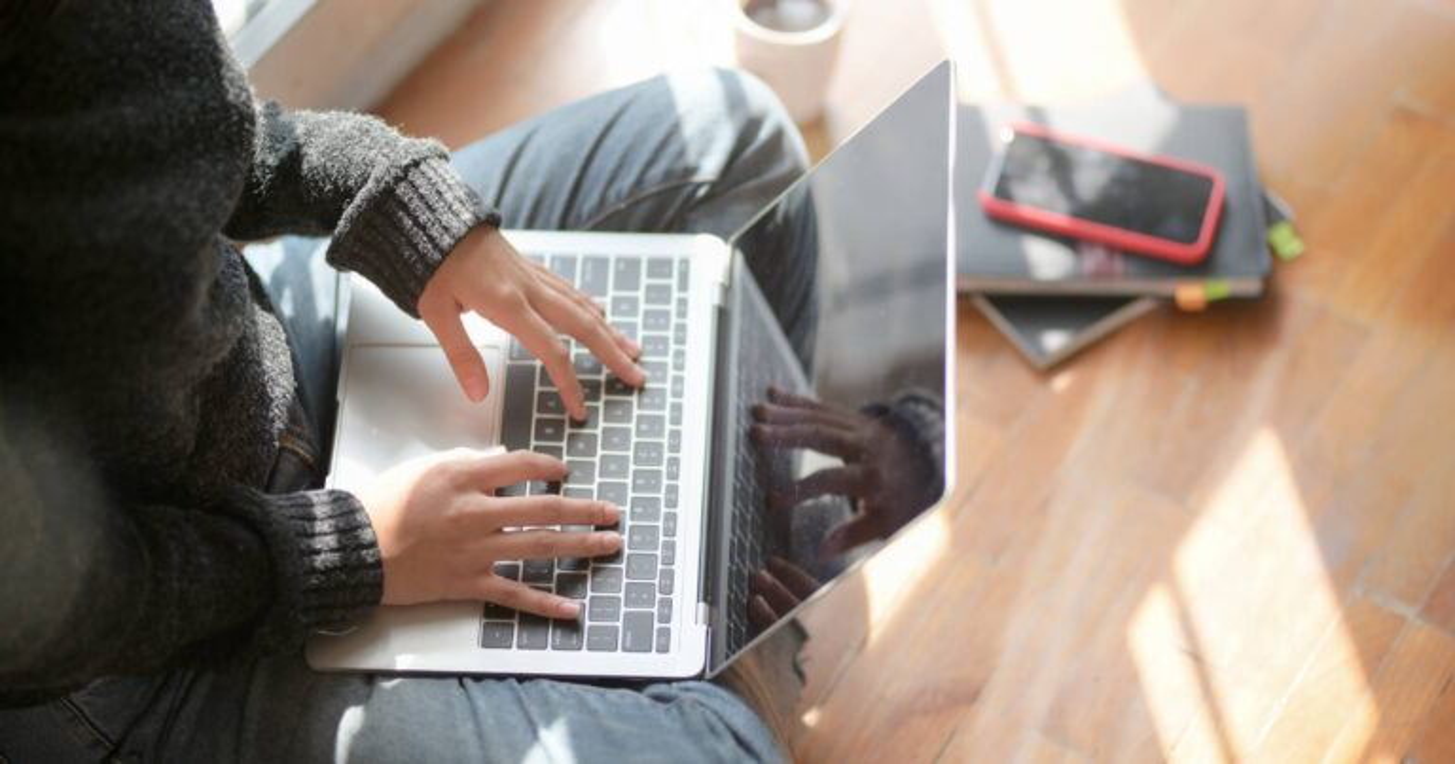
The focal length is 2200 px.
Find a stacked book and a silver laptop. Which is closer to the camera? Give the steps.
Stacked book: pixel (1099, 275), depth ≈ 148.8 cm
Silver laptop: pixel (688, 421), depth ≈ 122.3 cm
Comparison: 122.3 < 148.8
Answer: silver laptop
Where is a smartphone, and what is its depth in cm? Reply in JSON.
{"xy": [1105, 194], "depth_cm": 151.8}
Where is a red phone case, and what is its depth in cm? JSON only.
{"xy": [1103, 230], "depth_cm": 149.7}
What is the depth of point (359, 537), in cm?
113.5
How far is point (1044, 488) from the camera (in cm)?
145.9
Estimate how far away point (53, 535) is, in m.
1.011
